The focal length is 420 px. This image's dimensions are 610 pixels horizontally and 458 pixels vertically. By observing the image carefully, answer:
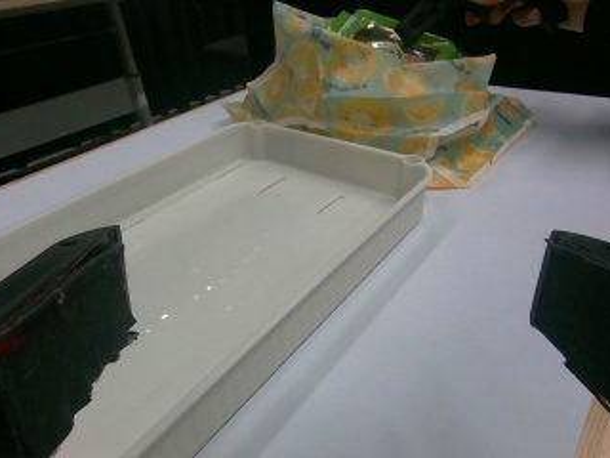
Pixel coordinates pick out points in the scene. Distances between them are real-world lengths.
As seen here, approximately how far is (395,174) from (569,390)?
7.44 inches

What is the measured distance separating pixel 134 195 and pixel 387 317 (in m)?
0.225

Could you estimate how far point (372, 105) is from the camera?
1.139 ft

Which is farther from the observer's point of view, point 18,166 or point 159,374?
point 18,166

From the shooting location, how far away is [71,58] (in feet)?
5.462

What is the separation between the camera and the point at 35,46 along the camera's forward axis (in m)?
1.570

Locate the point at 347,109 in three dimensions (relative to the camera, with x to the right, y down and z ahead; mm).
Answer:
(37, -103, 358)

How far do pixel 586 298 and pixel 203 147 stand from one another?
348mm

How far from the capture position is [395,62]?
0.354 metres

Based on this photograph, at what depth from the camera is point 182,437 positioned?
164mm

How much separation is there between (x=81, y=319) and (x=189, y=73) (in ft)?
7.189

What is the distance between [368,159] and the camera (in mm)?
343

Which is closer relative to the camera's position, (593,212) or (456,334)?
(456,334)

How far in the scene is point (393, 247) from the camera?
0.950ft

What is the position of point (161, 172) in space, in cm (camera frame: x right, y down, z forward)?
(-12.4, -4.8, 35.1)

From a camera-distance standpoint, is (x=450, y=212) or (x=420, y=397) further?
(x=450, y=212)

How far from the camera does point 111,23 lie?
63.43 inches

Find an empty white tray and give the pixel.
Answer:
(365, 220)

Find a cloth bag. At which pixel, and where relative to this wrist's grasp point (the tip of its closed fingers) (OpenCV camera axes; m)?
(345, 94), offset (0.028, -0.120, 0.233)
